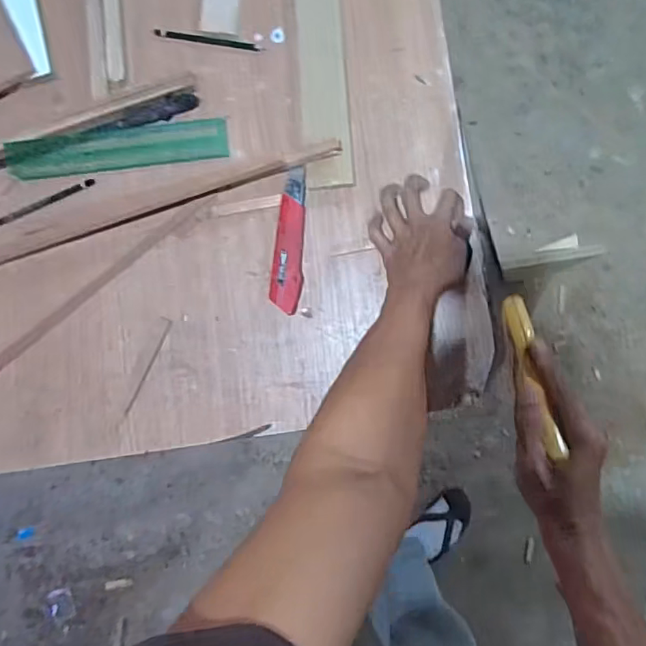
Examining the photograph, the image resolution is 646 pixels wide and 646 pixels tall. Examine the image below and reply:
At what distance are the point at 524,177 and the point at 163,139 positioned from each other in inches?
38.43

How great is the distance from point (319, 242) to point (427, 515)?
0.892 metres

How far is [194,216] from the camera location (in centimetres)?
63.1

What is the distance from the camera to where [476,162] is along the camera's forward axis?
1.303 meters

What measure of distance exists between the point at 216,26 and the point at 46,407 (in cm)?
47.6

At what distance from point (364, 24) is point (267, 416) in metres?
0.474

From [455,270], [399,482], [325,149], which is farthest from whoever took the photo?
[325,149]

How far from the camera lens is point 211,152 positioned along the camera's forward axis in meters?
0.628

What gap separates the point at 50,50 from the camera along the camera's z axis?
647 mm

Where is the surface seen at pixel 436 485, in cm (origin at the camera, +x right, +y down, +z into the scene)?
(28.3, 38.7, 128.5)

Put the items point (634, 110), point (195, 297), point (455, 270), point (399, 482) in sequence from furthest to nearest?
point (634, 110) → point (195, 297) → point (455, 270) → point (399, 482)

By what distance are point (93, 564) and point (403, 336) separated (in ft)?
4.150

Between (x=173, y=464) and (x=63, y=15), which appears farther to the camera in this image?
(x=173, y=464)

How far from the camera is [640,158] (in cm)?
119.5

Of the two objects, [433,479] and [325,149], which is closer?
[325,149]

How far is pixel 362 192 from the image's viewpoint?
1.961 feet

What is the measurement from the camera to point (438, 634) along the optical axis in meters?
0.856

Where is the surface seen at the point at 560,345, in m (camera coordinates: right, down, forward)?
(0.600, 0.058, 1.248)

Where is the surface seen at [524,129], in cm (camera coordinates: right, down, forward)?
(53.0, -50.9, 126.5)

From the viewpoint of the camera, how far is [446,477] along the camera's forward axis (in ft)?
4.215

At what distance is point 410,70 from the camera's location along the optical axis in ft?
1.942

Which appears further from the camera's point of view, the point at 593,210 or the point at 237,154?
the point at 593,210

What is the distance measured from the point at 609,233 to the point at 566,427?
3.440 feet
